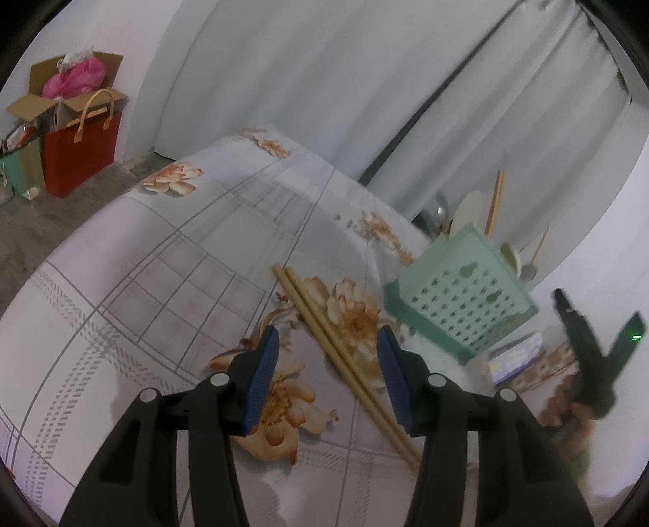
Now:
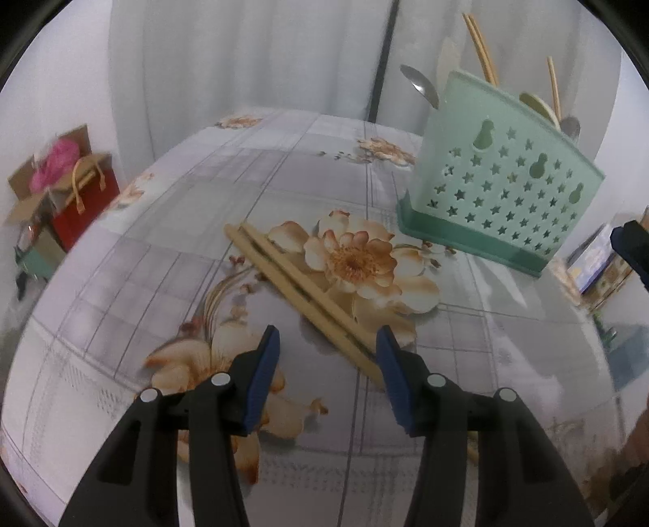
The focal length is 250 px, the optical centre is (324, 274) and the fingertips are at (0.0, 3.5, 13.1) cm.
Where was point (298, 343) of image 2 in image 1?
[323, 372]
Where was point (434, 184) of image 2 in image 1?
[421, 287]
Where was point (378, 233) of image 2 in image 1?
[371, 306]
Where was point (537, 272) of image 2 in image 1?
[465, 361]
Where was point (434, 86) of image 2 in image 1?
[449, 216]
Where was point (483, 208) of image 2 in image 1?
[445, 311]
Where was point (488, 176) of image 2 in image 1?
[458, 293]
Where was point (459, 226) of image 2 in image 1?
[425, 318]
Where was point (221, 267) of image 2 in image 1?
[271, 300]
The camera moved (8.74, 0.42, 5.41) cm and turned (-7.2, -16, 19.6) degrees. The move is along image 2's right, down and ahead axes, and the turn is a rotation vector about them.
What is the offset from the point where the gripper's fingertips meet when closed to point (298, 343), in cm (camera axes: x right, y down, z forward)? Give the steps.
Match in image 1: (323, 372)
Lens distortion: small
Without the rotation = (323, 372) rotated by (7.2, 16, -19.6) degrees = (421, 325)
Parallax in x = 421 - 298 = 123 px
Pixels from centre = 421 - 324 = 97 px
Depth = (focal length · move right - pixels from centre · move ahead) / parallax = (250 · 8.74 - 97 · 5.41) / 123 = (2185 - 524.77) / 123 = 1660.23 / 123 = 13.5 cm
Right of the camera ≈ -1.5 cm
Down from the camera ≈ 3.9 cm
Offset = (right, down, depth) - fingertips = (-1.5, 3.9, 13.5) - (0.0, 3.5, 13.1) = (-1.5, 0.4, 0.4) cm
If I closed now, would that point be between the fingertips? yes
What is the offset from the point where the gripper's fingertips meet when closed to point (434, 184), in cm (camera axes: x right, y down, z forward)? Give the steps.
Match in image 1: (421, 287)
Lens distortion: large, but it mostly cancels out here
Without the rotation = (421, 287) rotated by (7.2, 16, -19.6) degrees = (507, 203)
Parallax in x = 507 - 434 = 73 px
Pixels from centre = 507 - 324 = 183 px
Depth = (focal length · move right - pixels from centre · move ahead) / parallax = (250 · 8.74 - 183 · 5.41) / 73 = (2185 - 990.03) / 73 = 1194.97 / 73 = 16.4 cm
Right of the camera ≈ 8.1 cm
Down from the camera ≈ -6.6 cm
Offset = (right, down, depth) - fingertips = (8.1, -6.6, 16.4) - (0.0, 3.5, 13.1) = (8.1, -10.1, 3.3) cm
If I closed now, would that point be between the fingertips? no
